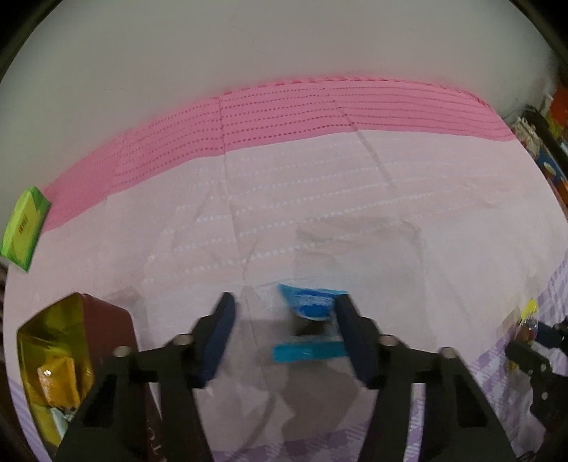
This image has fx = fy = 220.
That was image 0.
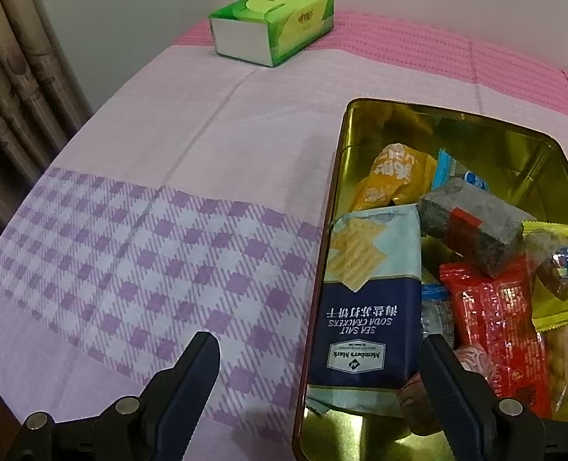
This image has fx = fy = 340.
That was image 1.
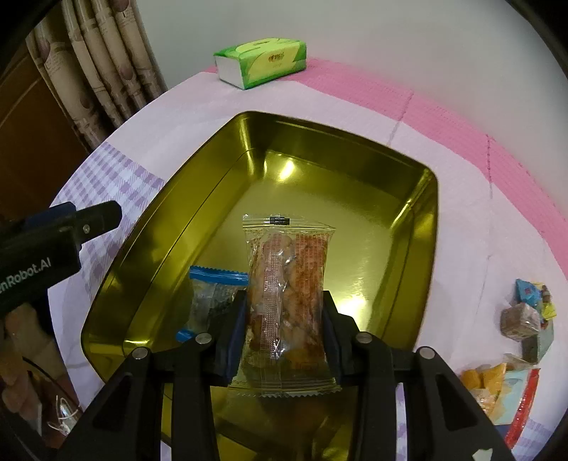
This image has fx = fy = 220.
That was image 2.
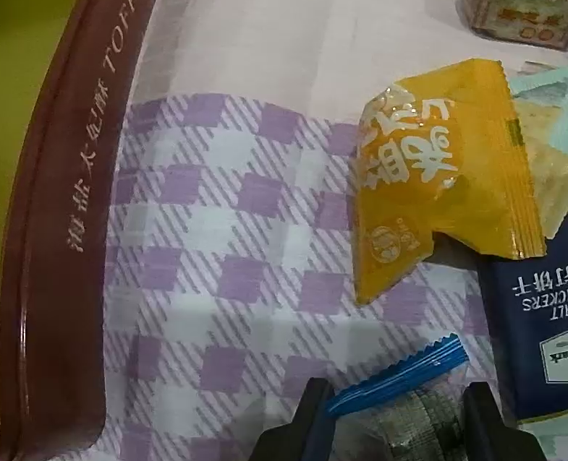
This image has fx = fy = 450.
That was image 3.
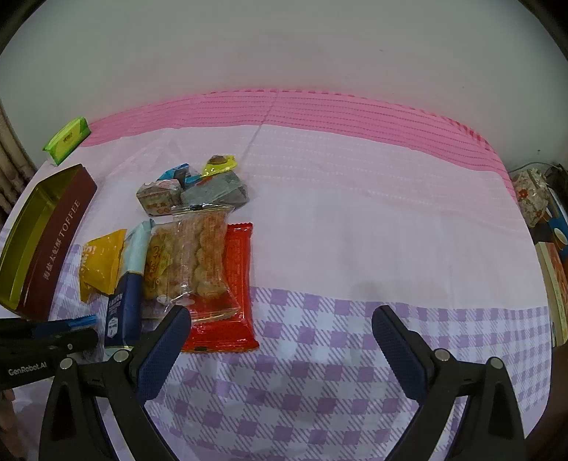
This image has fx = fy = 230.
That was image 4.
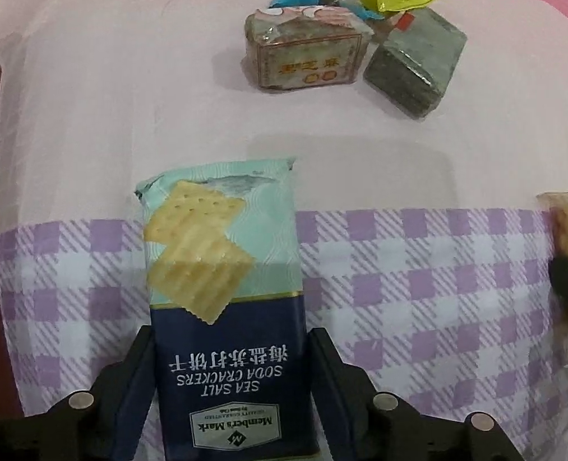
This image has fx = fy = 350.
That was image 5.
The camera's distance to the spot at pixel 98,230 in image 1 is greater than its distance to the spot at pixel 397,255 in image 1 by 70 mm.
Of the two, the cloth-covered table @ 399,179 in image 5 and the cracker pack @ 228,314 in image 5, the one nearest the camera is the cracker pack.
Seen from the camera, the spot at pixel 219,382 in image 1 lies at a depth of 171 mm.
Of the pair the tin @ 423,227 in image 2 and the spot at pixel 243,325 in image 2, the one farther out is the tin @ 423,227 in image 2.
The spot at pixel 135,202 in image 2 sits 191 mm from the camera.
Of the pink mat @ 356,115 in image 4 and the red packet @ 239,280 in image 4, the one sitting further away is the pink mat.
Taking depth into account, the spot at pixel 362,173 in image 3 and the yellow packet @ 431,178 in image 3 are 20 mm apart.
